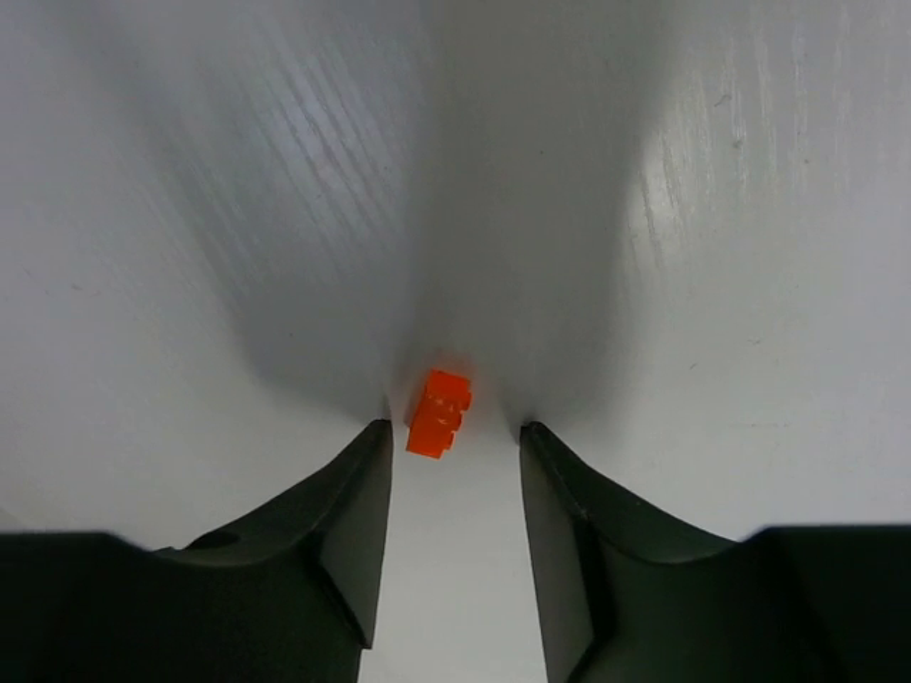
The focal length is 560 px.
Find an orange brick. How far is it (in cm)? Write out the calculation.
Pixel: (439, 413)
Edge pixels: (416, 405), (462, 425)
Size in the image = √((462 - 416)² + (425 - 405)²) = 50 px
Real size ≈ 1.3 cm
Depth = focal length × real size / size in the image = 560 × 1.3 / 50 = 14.6 cm
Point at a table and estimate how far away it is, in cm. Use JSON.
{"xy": [740, 214], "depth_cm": 10.5}
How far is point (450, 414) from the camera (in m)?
0.14
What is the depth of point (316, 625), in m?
0.07
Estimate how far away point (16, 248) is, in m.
0.12
